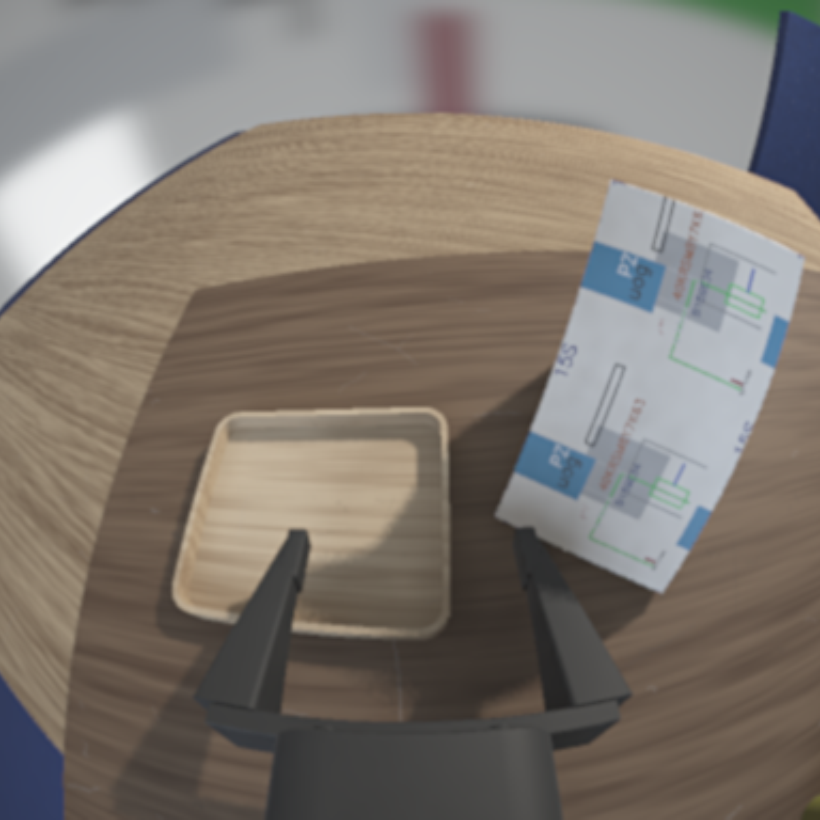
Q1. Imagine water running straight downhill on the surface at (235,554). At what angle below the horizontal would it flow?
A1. 0°

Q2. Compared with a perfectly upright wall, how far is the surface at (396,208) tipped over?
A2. 90°

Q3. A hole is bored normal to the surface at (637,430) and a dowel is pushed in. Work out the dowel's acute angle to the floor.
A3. 39°

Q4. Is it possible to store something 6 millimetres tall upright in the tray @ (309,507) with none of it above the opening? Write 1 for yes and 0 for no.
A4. 1

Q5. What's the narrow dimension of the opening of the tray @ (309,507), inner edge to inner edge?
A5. 87 millimetres

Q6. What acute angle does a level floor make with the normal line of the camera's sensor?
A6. 52°

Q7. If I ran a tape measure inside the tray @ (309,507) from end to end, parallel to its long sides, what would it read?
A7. 100 millimetres

